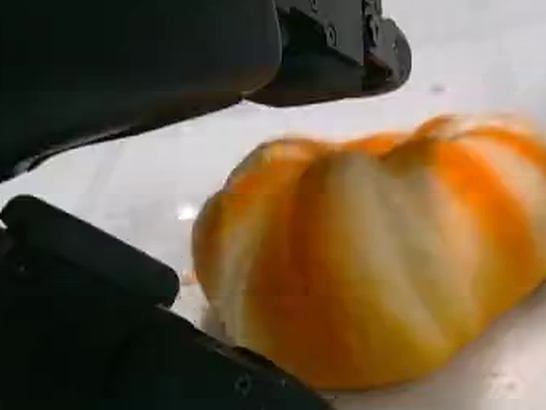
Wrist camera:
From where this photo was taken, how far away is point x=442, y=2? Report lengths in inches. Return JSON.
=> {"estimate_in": 12.4}
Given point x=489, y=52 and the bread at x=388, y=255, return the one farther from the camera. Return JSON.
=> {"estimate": "point x=489, y=52"}
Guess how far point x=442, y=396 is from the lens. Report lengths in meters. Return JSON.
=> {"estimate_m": 0.157}
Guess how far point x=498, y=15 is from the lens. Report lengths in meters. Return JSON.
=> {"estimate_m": 0.287}
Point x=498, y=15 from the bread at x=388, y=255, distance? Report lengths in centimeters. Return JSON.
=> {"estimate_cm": 18.7}
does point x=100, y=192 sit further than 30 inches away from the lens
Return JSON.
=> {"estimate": false}
